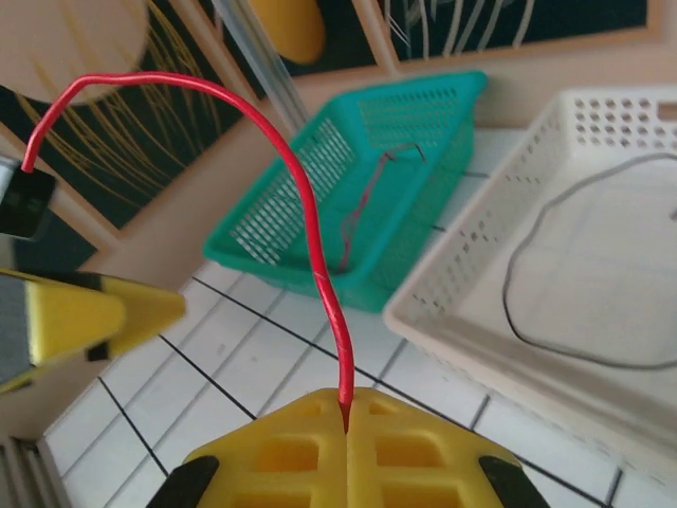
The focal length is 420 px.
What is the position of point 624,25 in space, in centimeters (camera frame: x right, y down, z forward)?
(29.0, -23.5, 41.9)

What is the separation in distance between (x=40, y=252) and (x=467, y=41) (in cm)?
66.3

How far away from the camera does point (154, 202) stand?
0.702 metres

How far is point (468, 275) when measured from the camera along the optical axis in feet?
1.379

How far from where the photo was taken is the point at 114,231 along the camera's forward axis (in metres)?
0.666

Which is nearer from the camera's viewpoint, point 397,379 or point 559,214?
point 397,379

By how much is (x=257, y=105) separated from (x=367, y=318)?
1.712 feet

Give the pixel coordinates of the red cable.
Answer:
(317, 265)

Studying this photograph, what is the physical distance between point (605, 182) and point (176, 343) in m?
0.575

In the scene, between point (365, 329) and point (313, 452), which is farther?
point (365, 329)

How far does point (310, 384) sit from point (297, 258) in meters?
0.199

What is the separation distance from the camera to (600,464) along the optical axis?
11.35 inches

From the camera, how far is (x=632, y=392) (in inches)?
12.05

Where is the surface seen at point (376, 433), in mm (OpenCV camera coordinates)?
(6, 29, 70)

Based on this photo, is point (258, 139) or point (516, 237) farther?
point (258, 139)

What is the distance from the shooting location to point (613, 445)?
22.8cm

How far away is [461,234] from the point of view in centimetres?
39.3

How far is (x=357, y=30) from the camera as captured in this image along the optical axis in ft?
2.036
